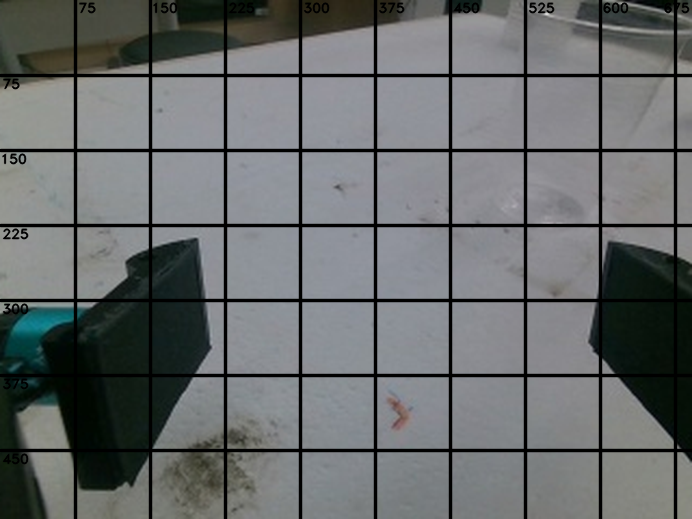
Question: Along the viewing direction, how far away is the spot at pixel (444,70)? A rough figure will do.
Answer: 430 millimetres or so.

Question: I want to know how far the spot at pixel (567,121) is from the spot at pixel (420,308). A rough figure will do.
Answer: Best guess: 106 millimetres.

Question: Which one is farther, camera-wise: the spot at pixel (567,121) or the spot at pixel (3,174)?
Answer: It would be the spot at pixel (3,174).

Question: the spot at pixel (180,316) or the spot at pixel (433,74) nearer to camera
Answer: The nearer one is the spot at pixel (180,316).

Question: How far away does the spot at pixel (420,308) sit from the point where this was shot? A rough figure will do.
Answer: Roughly 183 millimetres.

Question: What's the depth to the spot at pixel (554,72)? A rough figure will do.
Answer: The spot at pixel (554,72) sits about 194 millimetres away.

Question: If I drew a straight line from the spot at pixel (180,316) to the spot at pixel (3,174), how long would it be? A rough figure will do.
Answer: About 223 millimetres, straight-line.

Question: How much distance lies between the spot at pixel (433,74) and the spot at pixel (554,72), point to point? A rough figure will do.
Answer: approx 239 millimetres

